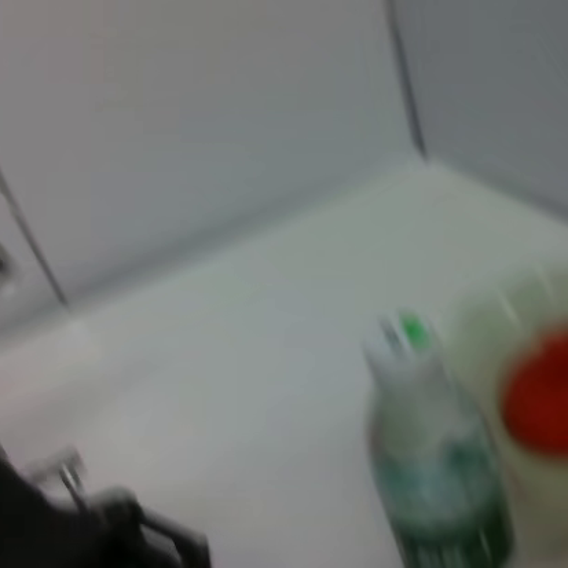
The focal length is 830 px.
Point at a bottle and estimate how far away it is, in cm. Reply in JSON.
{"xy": [432, 454], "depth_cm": 36.4}
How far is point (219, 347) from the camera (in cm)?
74.2
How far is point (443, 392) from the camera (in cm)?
35.8
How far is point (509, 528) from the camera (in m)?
0.423
